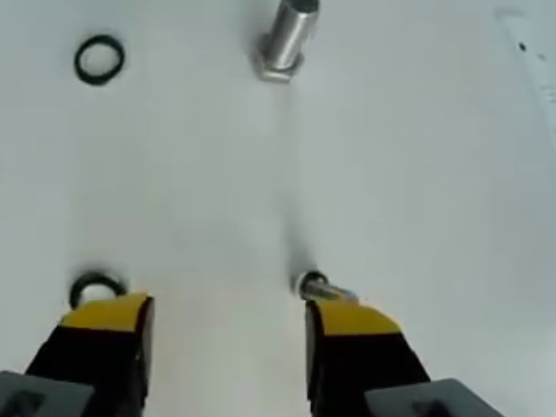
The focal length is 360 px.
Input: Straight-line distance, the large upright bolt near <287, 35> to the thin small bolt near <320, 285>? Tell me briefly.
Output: Straight line: 12.8 centimetres.
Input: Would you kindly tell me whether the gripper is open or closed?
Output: The gripper is open, with a wide gap between its fingers.
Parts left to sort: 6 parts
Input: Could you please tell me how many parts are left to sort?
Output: 6 parts.
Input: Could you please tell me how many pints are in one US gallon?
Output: 8 pints.
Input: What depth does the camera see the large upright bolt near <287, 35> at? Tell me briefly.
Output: Around 16.6 centimetres.
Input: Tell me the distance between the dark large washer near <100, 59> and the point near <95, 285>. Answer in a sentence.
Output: I'd say 13.3 centimetres.
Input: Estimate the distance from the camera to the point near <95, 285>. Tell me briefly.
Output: About 17.6 centimetres from the camera.
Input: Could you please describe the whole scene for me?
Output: A two-fingered gripper with yellow and black fingers reaches over a pale, plain surface. A few small metal parts are spread out on it, including dark rings and silvery bolts. Part of a white object with a dark dot shows near the upper right edge.
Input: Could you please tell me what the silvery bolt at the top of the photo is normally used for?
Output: Fastening parts together.
